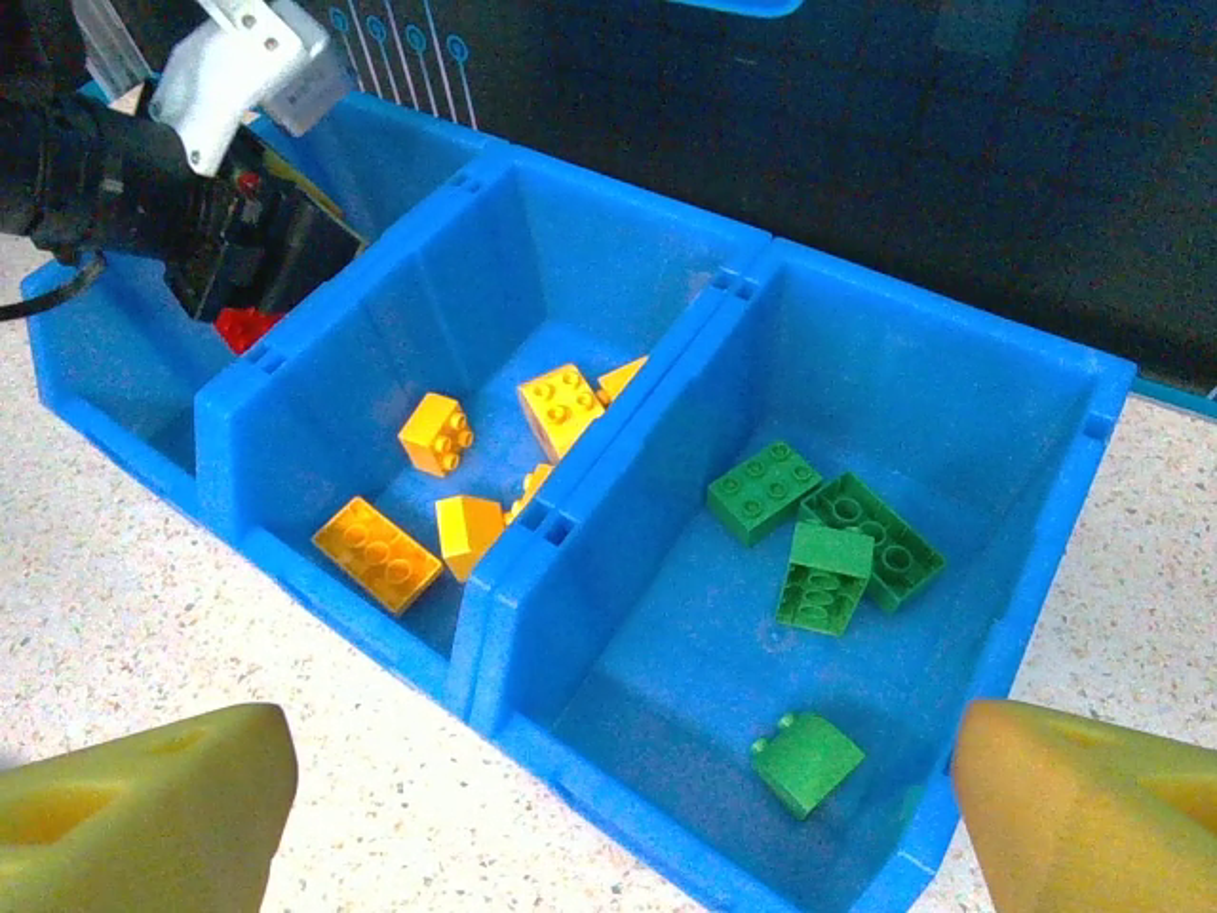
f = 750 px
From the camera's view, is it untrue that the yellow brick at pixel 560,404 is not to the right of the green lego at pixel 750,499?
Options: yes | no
no
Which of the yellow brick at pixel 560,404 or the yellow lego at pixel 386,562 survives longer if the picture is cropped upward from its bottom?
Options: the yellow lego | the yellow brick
the yellow brick
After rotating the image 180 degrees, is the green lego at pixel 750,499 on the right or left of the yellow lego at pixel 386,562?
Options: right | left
left
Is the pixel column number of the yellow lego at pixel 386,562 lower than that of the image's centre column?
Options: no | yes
yes
